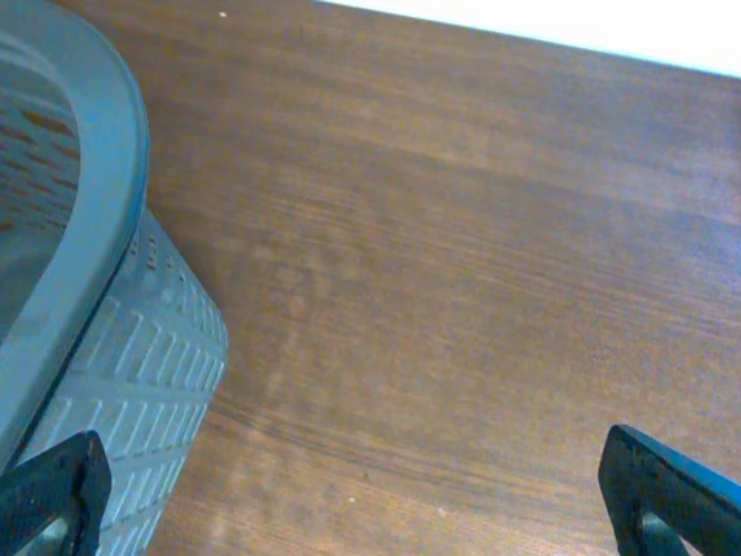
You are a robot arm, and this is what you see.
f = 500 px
(1) What lateral offset do the fingertips have to make up to be aligned with the grey perforated plastic basket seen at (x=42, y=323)?
A: 8.3 centimetres to the right
B: 8.3 centimetres to the left
Solution: B
(2) how far is the grey perforated plastic basket in front of gripper along the direction its pointing
A: 1.1 centimetres
B: 4.2 centimetres
C: 2.2 centimetres
D: 8.2 centimetres
Solution: B
